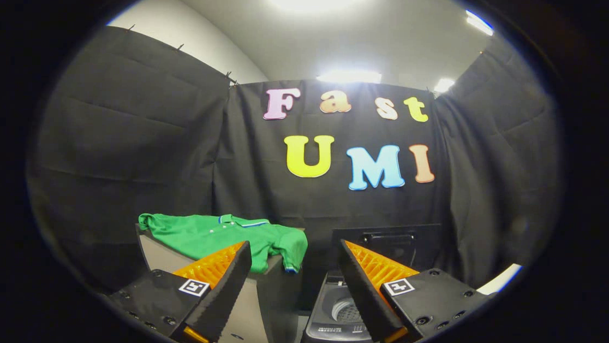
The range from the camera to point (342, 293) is 17 in.
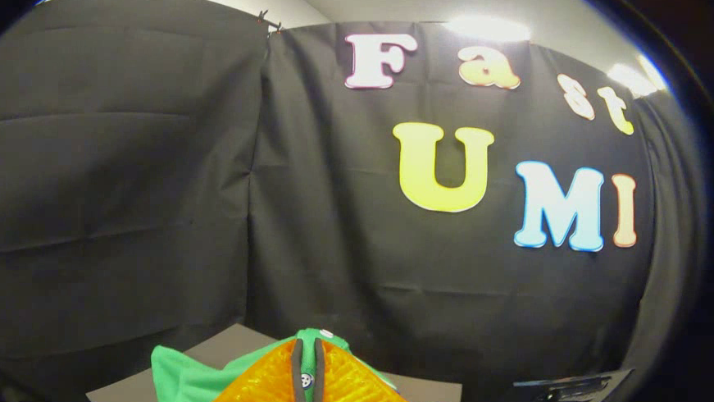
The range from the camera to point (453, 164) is 33 in.
